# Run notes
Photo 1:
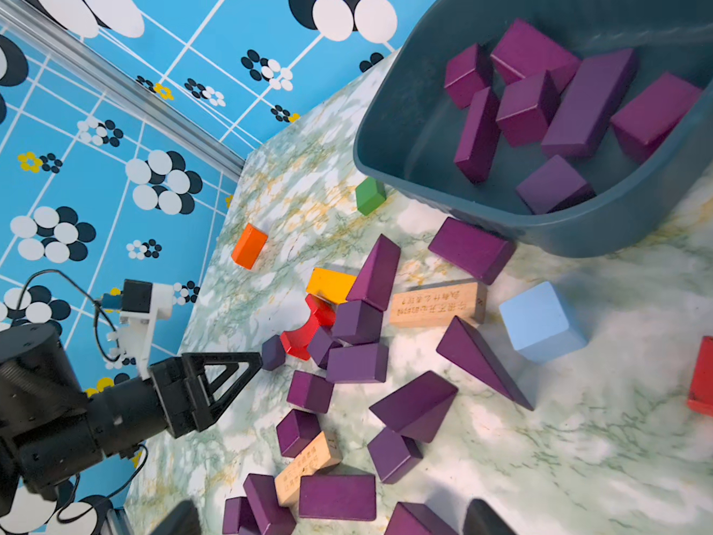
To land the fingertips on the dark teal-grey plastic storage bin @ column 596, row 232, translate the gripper 5 inches to the right, 2 inches up and 5 inches forward.
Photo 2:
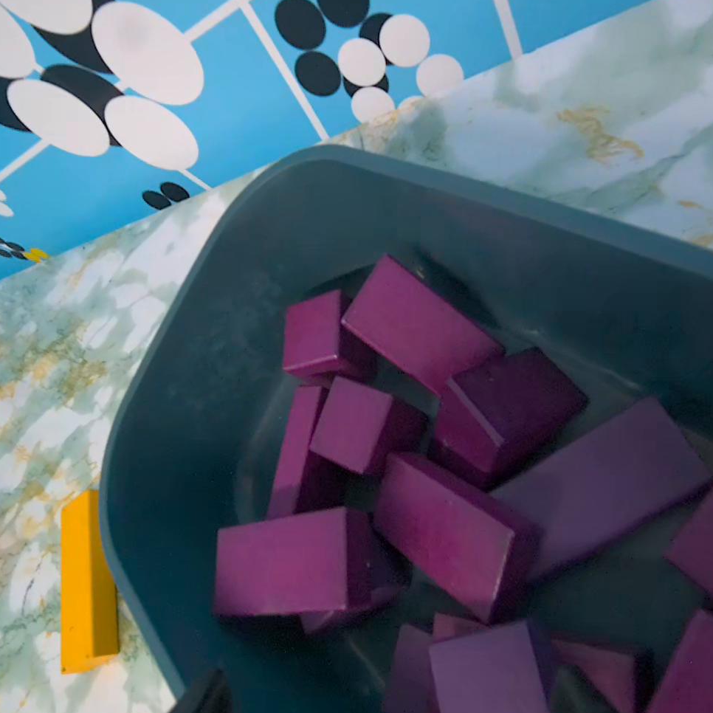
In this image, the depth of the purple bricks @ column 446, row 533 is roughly 6 inches.
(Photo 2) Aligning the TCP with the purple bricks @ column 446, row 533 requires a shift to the right.
